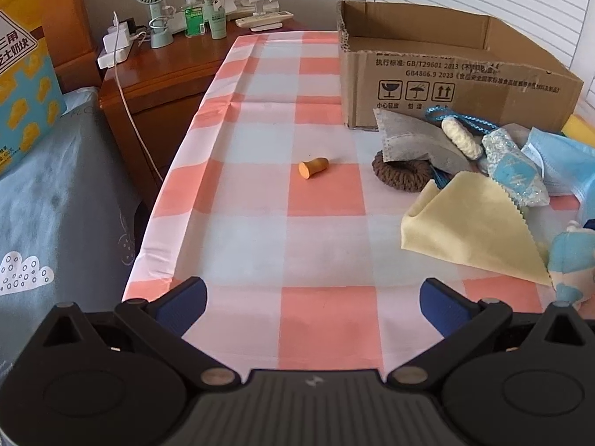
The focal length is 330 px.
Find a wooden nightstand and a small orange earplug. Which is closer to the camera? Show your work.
Wooden nightstand: at (165, 83), depth: about 52.4 cm
Small orange earplug: at (306, 168), depth: about 24.1 cm
Comparison: 24.1 < 52.4
Answer: small orange earplug
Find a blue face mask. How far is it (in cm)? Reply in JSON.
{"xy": [572, 166], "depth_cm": 20.4}
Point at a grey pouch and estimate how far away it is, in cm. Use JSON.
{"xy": [406, 137], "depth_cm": 23.9}
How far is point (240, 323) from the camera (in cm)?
16.8
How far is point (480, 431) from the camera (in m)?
0.039
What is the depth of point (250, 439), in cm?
4.1
